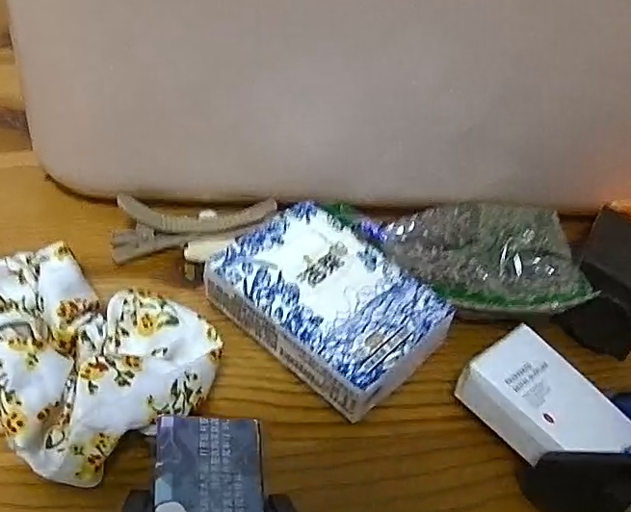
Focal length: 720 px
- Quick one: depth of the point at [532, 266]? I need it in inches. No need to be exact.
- Maybe 9 inches.
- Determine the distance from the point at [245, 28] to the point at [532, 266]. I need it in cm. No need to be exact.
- Best guess: 12 centimeters.
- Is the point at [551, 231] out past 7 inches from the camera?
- yes
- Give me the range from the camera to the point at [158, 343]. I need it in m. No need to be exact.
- I'd estimate 0.18 meters.
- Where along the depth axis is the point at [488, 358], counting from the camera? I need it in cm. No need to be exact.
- The depth is 20 centimeters.
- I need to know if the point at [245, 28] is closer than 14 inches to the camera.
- yes
